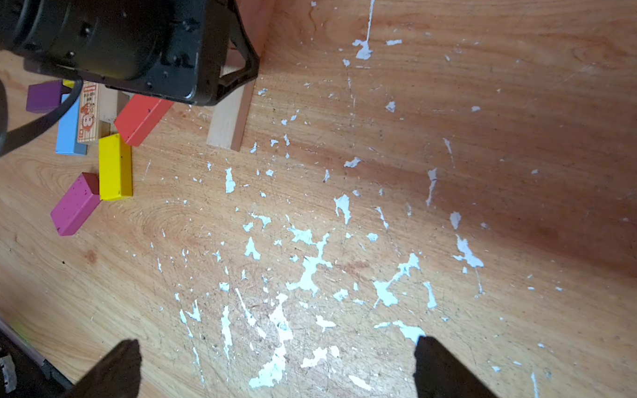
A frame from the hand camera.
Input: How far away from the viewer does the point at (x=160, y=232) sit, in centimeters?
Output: 27.3 cm, roughly.
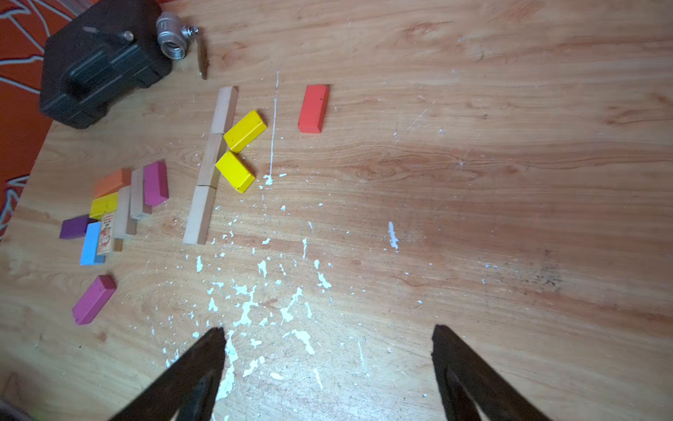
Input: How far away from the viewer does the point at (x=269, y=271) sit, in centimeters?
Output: 28.8 cm, roughly.
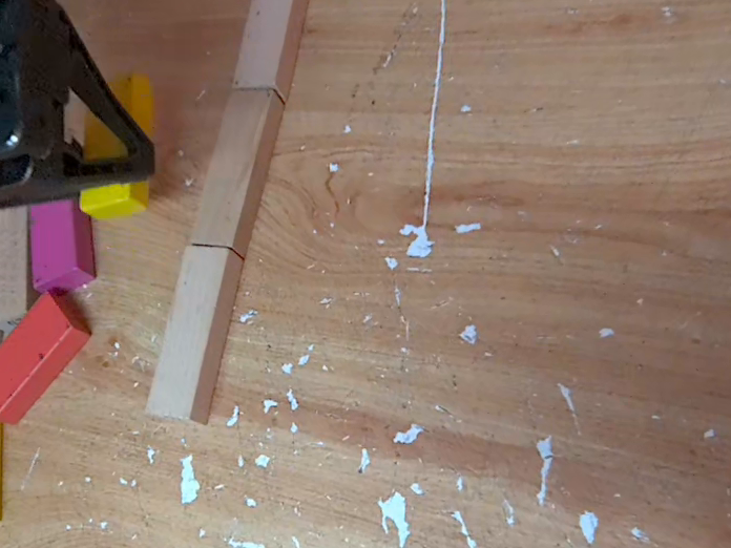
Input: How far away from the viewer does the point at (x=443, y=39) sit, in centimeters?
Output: 34.3 cm, roughly.
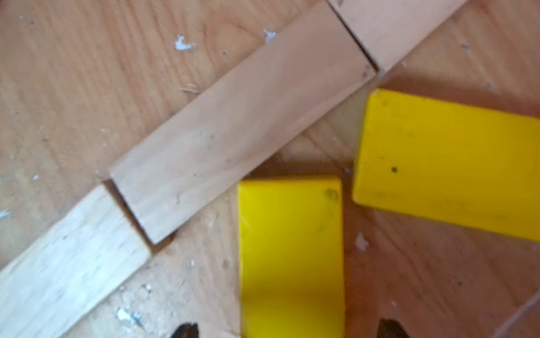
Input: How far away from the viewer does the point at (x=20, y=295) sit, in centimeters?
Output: 11.5 cm, roughly.
